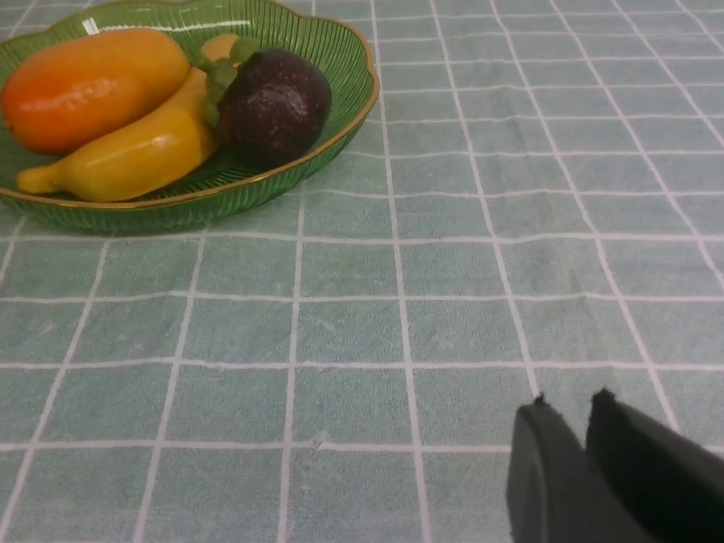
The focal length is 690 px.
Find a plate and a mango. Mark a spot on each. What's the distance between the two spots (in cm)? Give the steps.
Plate: pixel (156, 210), depth: about 32.1 cm
Mango: pixel (92, 85), depth: about 36.6 cm
Difference in the image plane: about 8.3 cm
Depth difference = 36.6 - 32.1 = 4.5 cm
Total distance = sqrt(difference in the image plane^2 + depth difference^2) = sqrt(8.3^2 + 4.5^2) = 9.4 cm
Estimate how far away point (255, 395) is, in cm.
27.7
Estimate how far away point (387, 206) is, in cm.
36.6
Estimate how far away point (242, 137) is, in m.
0.353
